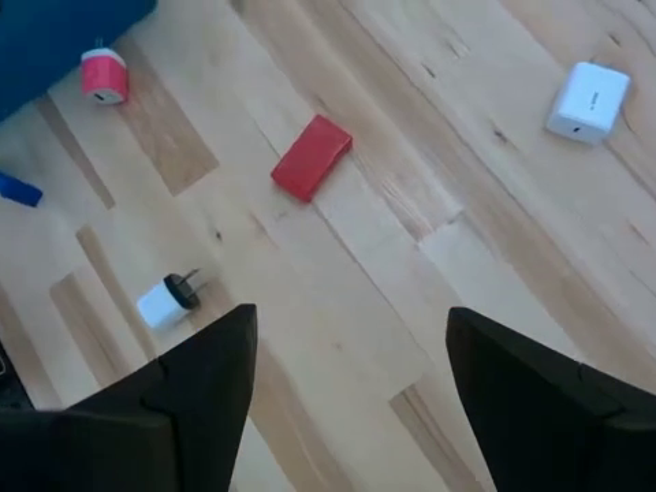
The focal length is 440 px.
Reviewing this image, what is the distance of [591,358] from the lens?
31.6cm

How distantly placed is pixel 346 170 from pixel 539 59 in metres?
0.176

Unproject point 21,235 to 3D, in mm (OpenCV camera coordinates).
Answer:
(-263, -9, 367)

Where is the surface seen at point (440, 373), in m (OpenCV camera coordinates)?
(0.081, 0.092, 0.322)

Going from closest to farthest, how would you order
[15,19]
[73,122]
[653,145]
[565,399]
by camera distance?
1. [565,399]
2. [15,19]
3. [653,145]
4. [73,122]

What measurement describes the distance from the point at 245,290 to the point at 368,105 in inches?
7.01

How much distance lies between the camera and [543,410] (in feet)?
0.229

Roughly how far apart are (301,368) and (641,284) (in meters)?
0.252

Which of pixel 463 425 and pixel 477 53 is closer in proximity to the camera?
pixel 463 425

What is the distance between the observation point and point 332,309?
336 mm

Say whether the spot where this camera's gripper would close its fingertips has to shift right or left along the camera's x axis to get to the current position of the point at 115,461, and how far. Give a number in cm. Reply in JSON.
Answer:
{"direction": "left", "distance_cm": 2.8}

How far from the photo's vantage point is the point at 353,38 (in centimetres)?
37.3

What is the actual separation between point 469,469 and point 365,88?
298 millimetres

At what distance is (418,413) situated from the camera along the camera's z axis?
1.047ft

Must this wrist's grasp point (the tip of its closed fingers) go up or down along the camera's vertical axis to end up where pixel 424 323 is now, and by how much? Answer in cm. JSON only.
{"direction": "down", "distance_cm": 3.8}

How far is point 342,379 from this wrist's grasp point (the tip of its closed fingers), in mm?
232

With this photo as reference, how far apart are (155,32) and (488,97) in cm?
29.4

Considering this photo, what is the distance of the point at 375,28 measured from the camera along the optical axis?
0.373m

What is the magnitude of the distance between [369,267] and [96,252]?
225mm

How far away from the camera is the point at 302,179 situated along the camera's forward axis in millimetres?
338

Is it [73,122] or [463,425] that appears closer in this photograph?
[463,425]

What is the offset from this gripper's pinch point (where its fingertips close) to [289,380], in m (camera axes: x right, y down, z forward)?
(-0.036, 0.082, 0.221)

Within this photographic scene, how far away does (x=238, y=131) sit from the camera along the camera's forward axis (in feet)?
1.204

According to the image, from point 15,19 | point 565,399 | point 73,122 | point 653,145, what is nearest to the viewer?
point 565,399

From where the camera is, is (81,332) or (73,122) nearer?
(81,332)

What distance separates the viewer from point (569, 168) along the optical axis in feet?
1.115

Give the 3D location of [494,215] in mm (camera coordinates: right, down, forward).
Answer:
(125, -23, 338)
